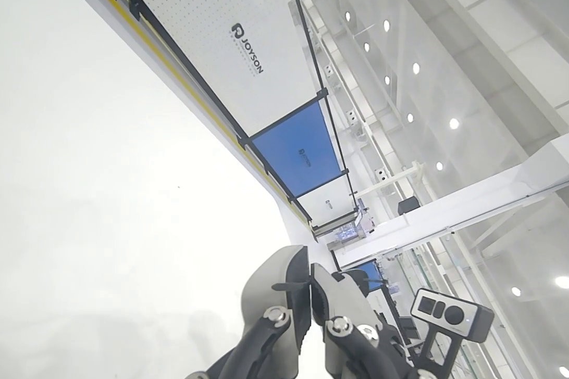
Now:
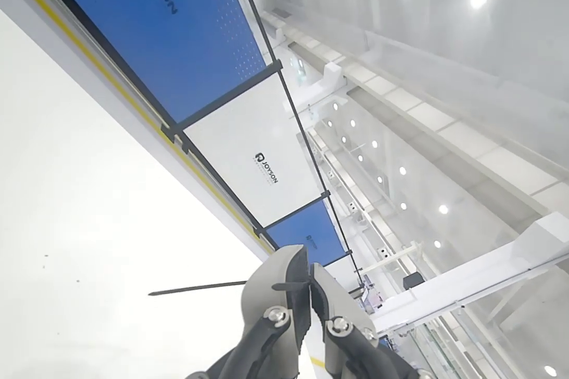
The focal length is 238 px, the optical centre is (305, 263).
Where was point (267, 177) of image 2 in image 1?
[249, 64]
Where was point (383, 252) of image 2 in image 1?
[381, 174]
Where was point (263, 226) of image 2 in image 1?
[249, 135]
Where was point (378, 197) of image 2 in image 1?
[383, 104]
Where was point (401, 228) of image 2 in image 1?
[403, 146]
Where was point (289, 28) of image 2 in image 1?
out of view
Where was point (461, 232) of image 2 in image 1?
[467, 152]
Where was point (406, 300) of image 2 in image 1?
[398, 226]
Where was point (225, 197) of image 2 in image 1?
[201, 95]
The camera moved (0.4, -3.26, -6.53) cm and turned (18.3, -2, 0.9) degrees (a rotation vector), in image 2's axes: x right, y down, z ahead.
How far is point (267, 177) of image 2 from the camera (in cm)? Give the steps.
Same point in image 1: (249, 64)
Lens distortion: small
With the camera's turn undone = (249, 64) rotated by (-18.3, 2, -0.9) degrees = (265, 170)
Parallax in y = 170 − 177 = -7 px, too small to triangulate
Depth ≈ 217.3 cm
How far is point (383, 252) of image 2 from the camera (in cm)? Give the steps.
Same point in image 1: (381, 174)
Lens distortion: small
With the camera's turn undone = (381, 174) rotated by (-18.3, 2, -0.9) degrees = (384, 252)
Parallax in x = 384 − 383 = 1 px, too small to triangulate
Depth ≈ 505.7 cm
